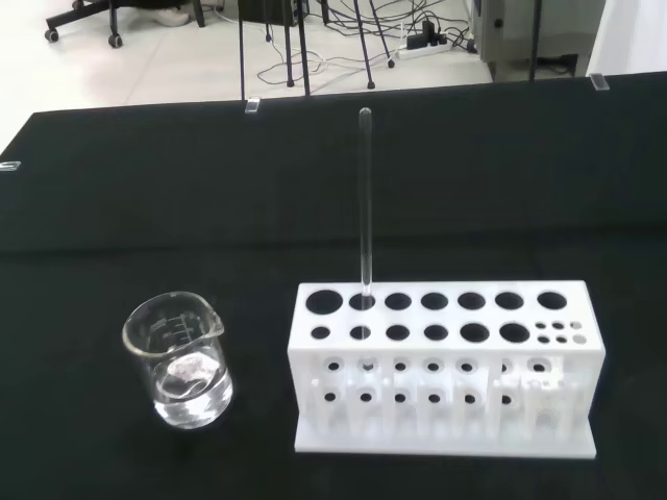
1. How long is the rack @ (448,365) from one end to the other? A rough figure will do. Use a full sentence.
The physical length of the rack @ (448,365) comes to roughly 228 millimeters.
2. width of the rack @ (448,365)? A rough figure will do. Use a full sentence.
To fit around the rack @ (448,365), the fingers should spread 134 millimeters.
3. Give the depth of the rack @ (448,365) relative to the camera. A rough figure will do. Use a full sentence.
The depth at the rack @ (448,365) is 482 millimeters.
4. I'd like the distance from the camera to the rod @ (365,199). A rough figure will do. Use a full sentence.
The rod @ (365,199) appears at a camera distance of 467 millimeters.
